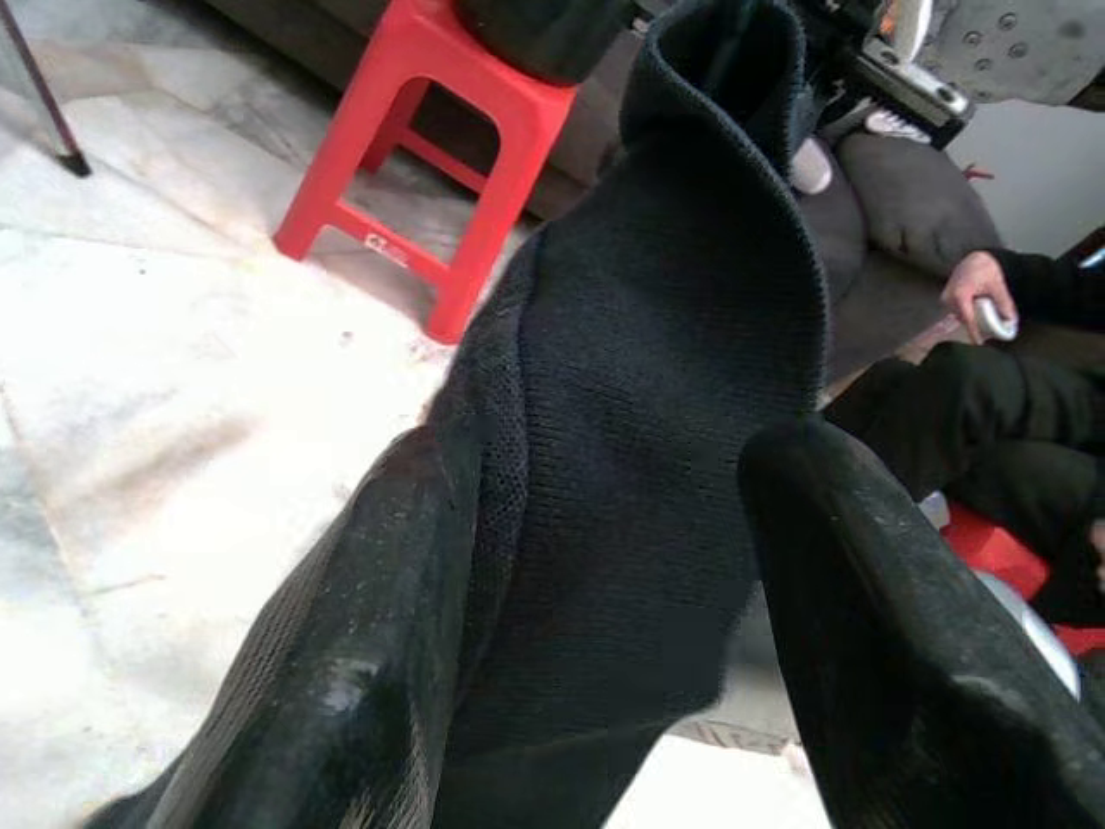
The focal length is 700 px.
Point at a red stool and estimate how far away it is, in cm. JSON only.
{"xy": [420, 44], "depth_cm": 95.9}
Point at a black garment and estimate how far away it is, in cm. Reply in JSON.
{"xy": [991, 427], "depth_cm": 88.8}
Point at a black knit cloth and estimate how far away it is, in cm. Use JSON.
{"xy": [650, 332], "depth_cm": 11.7}
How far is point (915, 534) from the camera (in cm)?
6.8
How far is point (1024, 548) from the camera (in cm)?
94.1
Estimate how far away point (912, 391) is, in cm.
92.1
